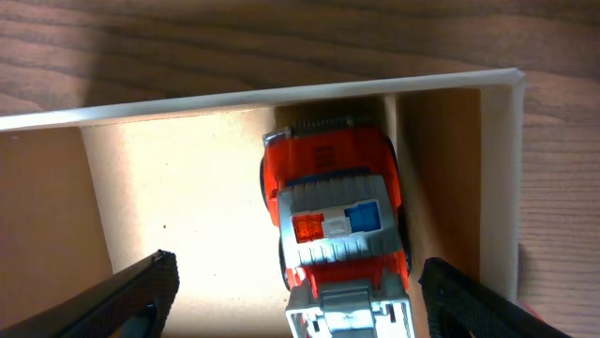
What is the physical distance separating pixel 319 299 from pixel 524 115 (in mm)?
145

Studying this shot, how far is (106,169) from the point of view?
18.1cm

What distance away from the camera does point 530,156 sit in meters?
0.16

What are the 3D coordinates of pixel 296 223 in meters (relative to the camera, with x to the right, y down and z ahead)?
(0.000, 0.019, 0.101)

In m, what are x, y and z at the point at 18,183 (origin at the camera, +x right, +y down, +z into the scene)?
(-0.126, 0.007, 0.136)

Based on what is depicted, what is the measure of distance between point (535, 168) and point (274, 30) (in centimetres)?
15.8

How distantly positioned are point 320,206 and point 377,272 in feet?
0.09

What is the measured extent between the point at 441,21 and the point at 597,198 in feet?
0.42

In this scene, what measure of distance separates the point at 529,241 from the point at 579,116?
71 mm

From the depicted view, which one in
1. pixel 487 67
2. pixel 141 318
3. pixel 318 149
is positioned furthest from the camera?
pixel 487 67

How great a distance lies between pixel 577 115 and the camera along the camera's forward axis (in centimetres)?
15.5

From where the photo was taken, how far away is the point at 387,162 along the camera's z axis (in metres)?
0.12

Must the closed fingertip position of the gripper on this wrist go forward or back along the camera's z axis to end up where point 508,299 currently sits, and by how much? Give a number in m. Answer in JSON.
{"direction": "back", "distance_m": 0.025}

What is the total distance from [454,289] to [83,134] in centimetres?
20.1

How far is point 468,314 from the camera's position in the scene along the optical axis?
70 millimetres

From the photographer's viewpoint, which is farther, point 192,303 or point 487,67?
point 192,303

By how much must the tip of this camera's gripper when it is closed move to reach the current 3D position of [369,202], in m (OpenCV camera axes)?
(0.024, -0.023, 0.005)

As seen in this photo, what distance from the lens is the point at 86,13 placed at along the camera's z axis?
0.17m

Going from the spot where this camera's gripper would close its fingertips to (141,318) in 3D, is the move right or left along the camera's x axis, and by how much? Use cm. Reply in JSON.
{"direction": "left", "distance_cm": 4.2}

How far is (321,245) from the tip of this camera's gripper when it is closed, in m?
0.01

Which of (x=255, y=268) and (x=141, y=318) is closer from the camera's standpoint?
(x=141, y=318)

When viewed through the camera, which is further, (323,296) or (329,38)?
(329,38)

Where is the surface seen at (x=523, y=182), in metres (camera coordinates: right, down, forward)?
(0.123, 0.008, 0.163)

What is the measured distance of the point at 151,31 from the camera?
0.17 meters

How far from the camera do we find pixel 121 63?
0.17m

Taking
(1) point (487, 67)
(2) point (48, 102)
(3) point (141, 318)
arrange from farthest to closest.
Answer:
(2) point (48, 102)
(1) point (487, 67)
(3) point (141, 318)

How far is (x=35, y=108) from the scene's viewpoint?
180 millimetres
